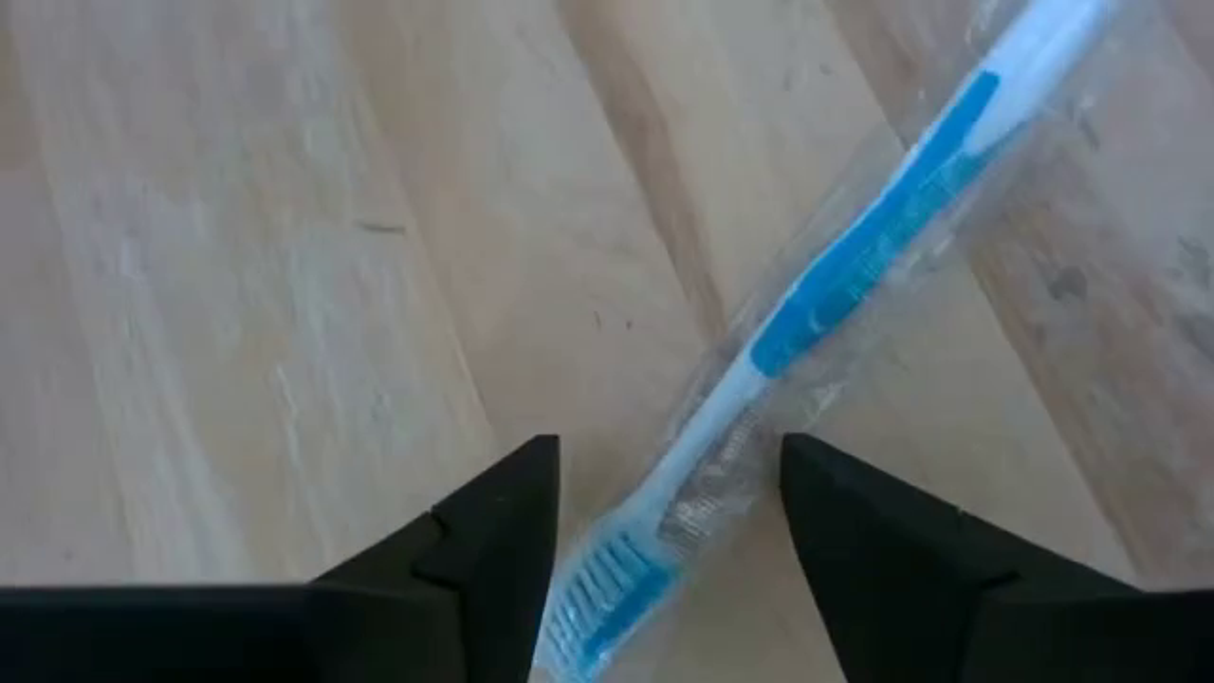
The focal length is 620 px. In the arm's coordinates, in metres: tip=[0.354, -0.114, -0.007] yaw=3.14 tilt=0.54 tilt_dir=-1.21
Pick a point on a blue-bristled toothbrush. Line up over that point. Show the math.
Blue-bristled toothbrush: at (617, 577)
Going straight down, the gripper lands at: (668, 454)
Error right in the image: about -0.009 m
Error up in the image: about -0.022 m
Image right, in the arm's axes = (cos(yaw), sin(yaw)) = (cos(3.14), sin(3.14)) = (-1.000, 0.002)
Image up, in the arm's axes = (-sin(yaw), cos(yaw)) = (-0.002, -1.000)
Move = error right * image right + error up * image up = -0.009 * (-1.000, 0.002) + (-0.022) * (-0.002, -1.000) = (0.009, 0.022) m
New position = tip + move = (0.354, -0.114) + (0.009, 0.022) = (0.363, -0.092) m
Distance to move = sqrt(0.009^2 + 0.022^2) = 0.024 m
Lined up already (within 0.02 m)? 0.024 >= 0.02, so no
